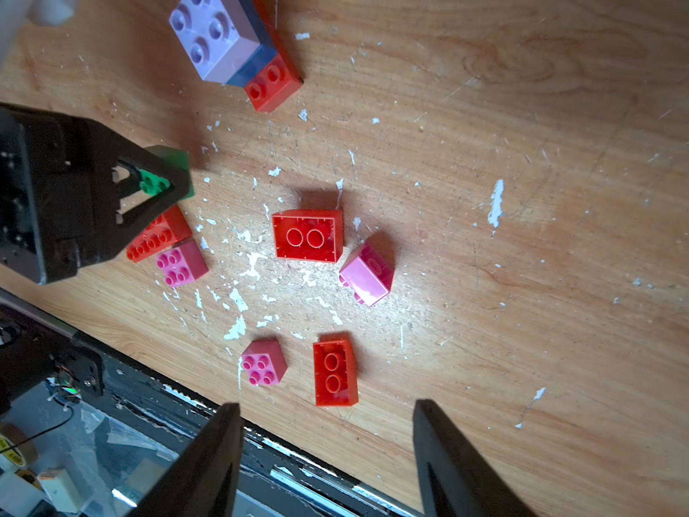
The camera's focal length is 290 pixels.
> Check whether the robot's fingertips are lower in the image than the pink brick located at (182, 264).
Yes.
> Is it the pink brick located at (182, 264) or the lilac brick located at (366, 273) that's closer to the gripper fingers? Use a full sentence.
From the fingertips, the nearer of the pink brick located at (182, 264) and the lilac brick located at (366, 273) is the lilac brick.
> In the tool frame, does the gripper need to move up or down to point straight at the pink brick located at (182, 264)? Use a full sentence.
In the gripper's frame, pointing straight at the pink brick located at (182, 264) requires the gripper to move down.
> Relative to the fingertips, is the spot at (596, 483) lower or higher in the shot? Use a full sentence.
In the shot, the spot at (596, 483) appears lower than the fingertips.
